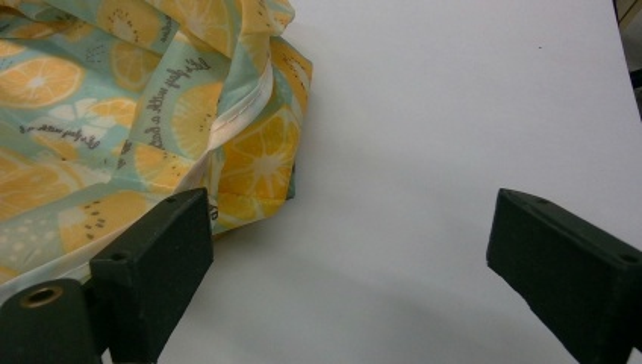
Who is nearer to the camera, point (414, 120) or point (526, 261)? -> point (526, 261)
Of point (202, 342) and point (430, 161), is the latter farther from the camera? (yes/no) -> Yes
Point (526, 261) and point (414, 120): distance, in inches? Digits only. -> 4.6
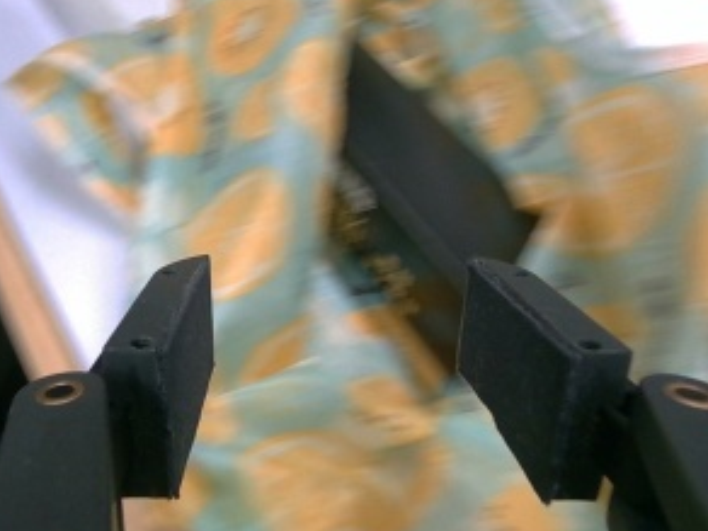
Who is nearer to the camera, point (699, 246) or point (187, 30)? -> point (699, 246)
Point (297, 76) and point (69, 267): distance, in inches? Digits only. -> 5.0
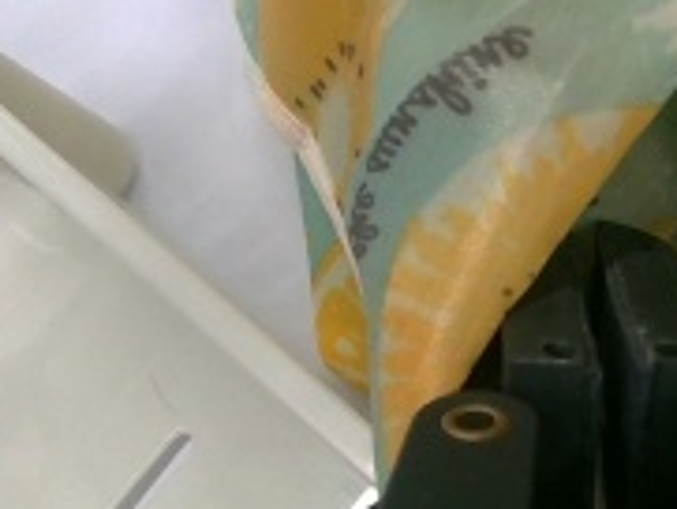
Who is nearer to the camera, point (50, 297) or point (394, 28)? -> point (394, 28)
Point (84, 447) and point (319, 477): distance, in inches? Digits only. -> 1.6
